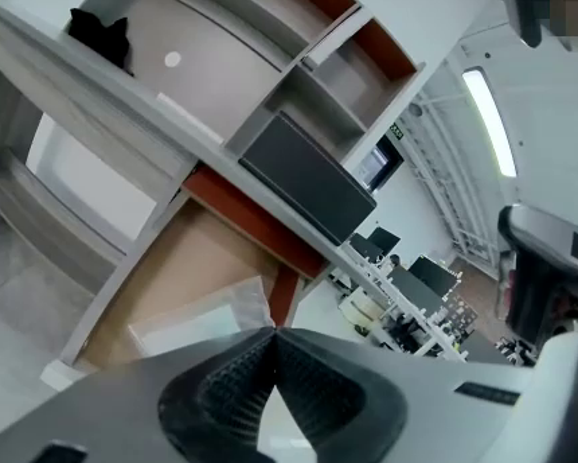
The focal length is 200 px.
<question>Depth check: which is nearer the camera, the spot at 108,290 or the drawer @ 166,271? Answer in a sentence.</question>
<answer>Out of the spot at 108,290 and the drawer @ 166,271, closest to the camera is the spot at 108,290.</answer>
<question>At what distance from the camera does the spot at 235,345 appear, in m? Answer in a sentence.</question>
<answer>The camera sees the spot at 235,345 at a depth of 0.083 meters.</answer>
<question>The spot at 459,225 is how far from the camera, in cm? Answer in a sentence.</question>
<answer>The spot at 459,225 is at a depth of 363.2 centimeters.</answer>
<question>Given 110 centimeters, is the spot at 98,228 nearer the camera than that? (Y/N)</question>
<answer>Y</answer>
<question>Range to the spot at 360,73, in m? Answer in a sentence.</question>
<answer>Measured from the camera, the spot at 360,73 is 0.553 meters away.</answer>
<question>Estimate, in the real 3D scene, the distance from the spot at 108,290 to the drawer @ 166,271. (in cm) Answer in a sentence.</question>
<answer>As the crow flies, the spot at 108,290 to the drawer @ 166,271 is 7.9 centimeters.</answer>
